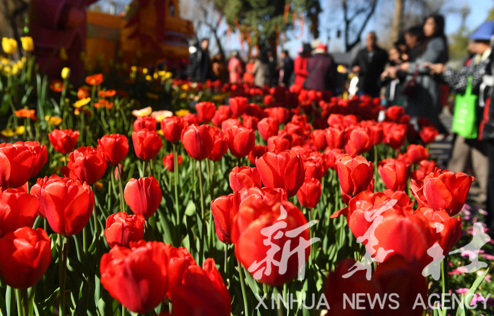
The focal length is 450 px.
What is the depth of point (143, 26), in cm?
602.6
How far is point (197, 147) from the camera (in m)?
1.82
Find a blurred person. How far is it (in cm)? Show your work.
Position in the image: (423, 76)
Opposite edges: (415, 123), (434, 15)
Size in pixels = √((434 - 415)² + (123 - 15)²) = 110 px
True size ≈ 106.4 cm
Distance = focal length × true size / size in pixels = 450 × 106.4 / 110 = 435.3 cm
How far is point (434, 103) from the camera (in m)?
4.33
